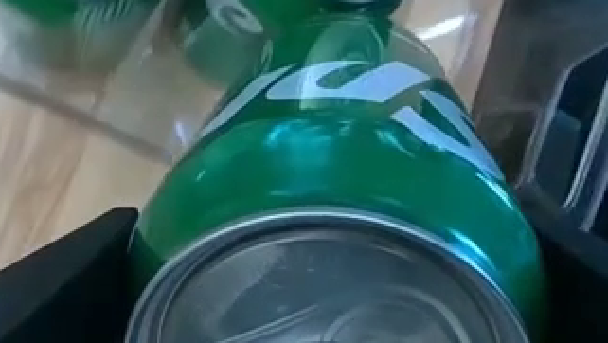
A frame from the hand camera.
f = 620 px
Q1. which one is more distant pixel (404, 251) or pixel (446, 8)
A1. Pixel (446, 8).

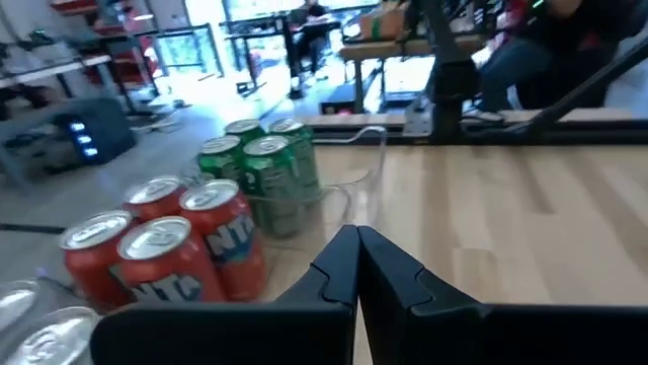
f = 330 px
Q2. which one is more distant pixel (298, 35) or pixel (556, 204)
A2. Pixel (298, 35).

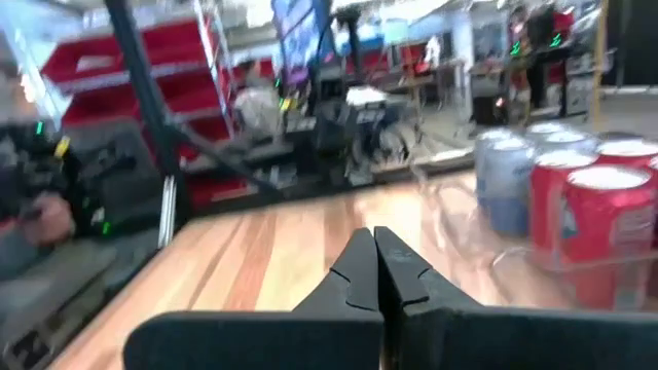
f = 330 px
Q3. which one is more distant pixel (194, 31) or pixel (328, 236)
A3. Pixel (194, 31).

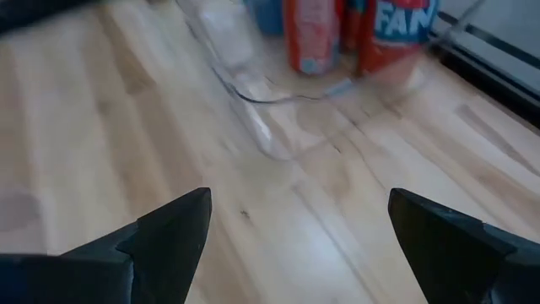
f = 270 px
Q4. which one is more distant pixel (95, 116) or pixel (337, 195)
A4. Pixel (95, 116).

